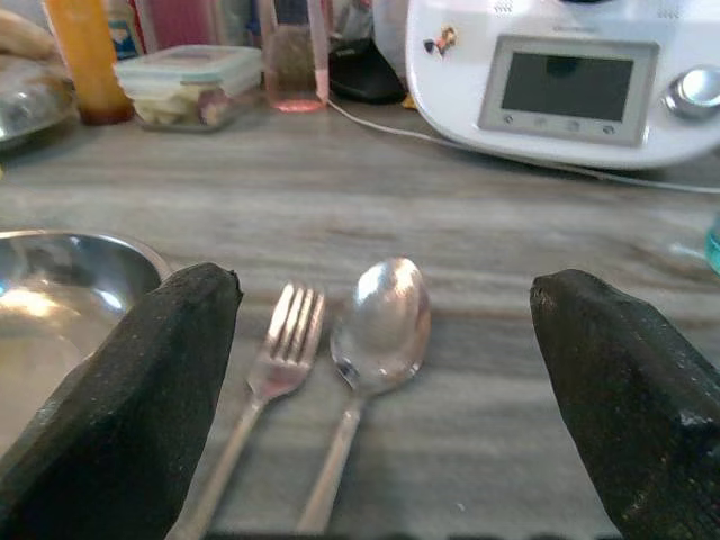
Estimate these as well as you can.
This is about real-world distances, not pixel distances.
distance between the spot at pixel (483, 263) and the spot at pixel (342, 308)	92 millimetres.
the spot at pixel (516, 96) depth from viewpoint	371 millimetres.
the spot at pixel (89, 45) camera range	454 millimetres.
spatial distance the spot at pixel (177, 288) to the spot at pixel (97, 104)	498 millimetres.
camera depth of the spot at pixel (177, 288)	81 millimetres.
